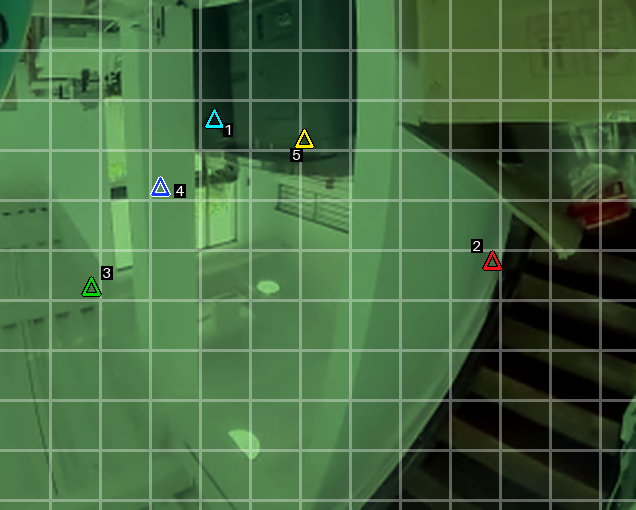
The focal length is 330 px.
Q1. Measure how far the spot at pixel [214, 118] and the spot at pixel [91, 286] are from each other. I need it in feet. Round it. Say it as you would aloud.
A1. Seven feet

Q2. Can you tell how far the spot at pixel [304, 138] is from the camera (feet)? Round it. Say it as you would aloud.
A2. Three feet

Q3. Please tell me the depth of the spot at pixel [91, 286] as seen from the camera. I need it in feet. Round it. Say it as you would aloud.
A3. Nine feet

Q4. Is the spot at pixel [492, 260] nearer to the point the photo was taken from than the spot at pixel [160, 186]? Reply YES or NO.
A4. NO

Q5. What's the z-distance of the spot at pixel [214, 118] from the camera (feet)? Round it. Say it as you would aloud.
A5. Five feet

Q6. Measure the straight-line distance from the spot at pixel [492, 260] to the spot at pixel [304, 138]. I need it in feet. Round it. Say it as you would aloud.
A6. Five feet

